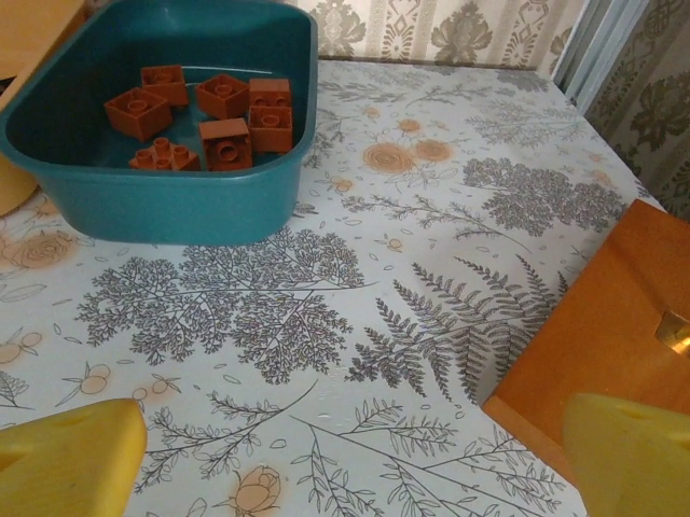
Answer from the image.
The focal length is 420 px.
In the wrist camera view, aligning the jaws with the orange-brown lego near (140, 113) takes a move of 15.0 cm to the left and 3.9 cm up.
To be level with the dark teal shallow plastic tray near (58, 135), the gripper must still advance 19.4 cm.
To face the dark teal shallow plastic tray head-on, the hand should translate 17.6 cm to the left and 3.2 cm up.
